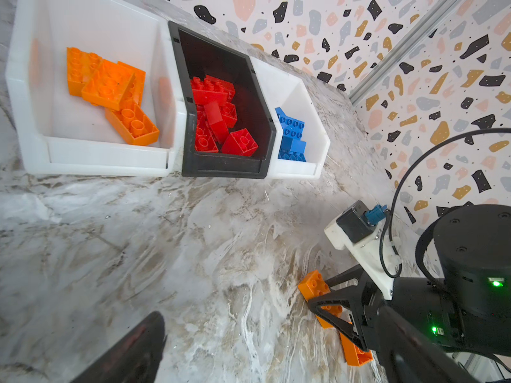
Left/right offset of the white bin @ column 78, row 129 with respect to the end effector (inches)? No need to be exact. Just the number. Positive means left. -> +8
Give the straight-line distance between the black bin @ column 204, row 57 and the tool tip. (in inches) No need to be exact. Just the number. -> 13
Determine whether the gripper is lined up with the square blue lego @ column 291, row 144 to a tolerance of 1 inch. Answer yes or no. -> no
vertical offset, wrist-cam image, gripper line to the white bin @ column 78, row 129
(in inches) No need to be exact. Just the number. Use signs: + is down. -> -2
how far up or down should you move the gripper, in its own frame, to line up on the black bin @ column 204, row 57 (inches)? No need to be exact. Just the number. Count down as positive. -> -5
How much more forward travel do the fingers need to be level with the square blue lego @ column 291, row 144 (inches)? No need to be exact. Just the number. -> 11
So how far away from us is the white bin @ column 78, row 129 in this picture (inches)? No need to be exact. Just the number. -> 9
